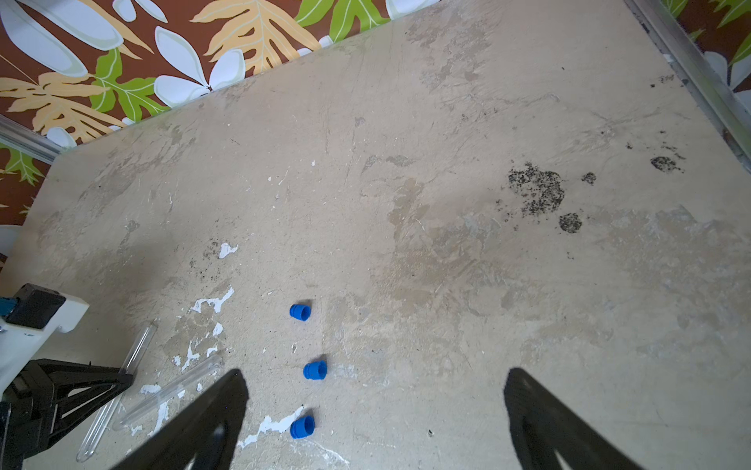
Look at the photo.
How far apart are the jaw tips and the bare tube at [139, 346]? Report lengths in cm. 41.3
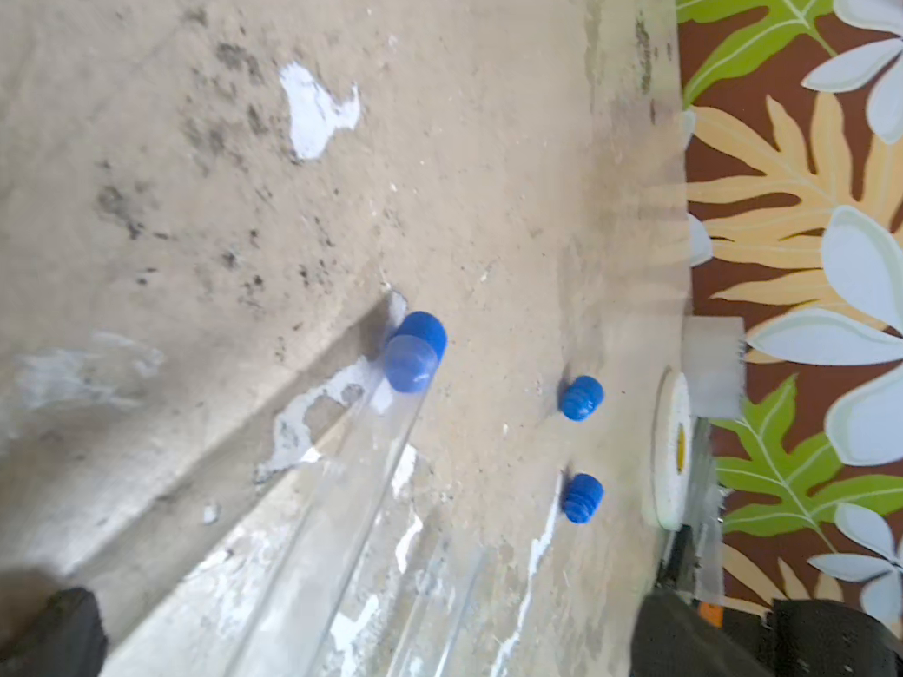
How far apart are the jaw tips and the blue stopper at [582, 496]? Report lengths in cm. 22.0
